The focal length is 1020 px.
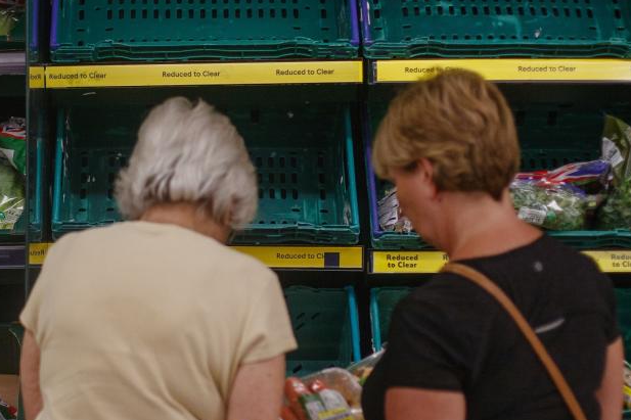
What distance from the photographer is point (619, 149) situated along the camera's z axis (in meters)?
2.89

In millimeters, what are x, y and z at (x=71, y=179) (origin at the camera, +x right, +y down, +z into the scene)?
(-707, -91, 2907)

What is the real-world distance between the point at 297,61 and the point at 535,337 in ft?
4.17

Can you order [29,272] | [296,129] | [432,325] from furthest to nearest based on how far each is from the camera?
1. [296,129]
2. [29,272]
3. [432,325]

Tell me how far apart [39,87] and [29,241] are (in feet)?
1.31

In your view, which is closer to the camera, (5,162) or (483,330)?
(483,330)

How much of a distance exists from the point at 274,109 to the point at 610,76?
919 mm

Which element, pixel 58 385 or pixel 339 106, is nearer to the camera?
pixel 58 385

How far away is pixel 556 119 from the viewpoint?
3.09 meters

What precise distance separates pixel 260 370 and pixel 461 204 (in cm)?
43

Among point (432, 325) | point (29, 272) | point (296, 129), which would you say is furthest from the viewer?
point (296, 129)

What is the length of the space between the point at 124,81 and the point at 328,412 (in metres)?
1.10

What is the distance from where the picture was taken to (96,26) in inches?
116

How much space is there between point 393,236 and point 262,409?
1137 mm

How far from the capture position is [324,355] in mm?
2967

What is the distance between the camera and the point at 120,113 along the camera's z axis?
294cm

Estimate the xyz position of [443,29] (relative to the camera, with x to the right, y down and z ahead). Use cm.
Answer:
(36, -51, 300)

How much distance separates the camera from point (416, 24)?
300 centimetres

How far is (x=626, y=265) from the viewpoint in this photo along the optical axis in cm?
272

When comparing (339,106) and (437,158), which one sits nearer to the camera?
(437,158)

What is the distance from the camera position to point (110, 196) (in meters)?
2.93

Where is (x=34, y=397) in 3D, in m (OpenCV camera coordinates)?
(-0.51, 0.34, 1.79)

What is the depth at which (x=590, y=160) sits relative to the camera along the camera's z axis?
9.91 feet
